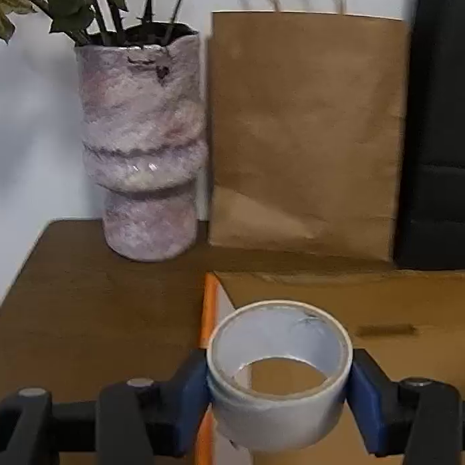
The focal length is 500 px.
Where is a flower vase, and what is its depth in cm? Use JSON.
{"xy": [144, 113], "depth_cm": 43.8}
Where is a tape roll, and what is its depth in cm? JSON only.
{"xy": [274, 328], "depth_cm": 16.1}
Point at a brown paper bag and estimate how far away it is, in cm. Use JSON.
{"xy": [304, 89], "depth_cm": 49.5}
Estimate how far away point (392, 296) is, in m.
0.447
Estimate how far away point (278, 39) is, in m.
0.477
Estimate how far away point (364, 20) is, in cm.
46.1
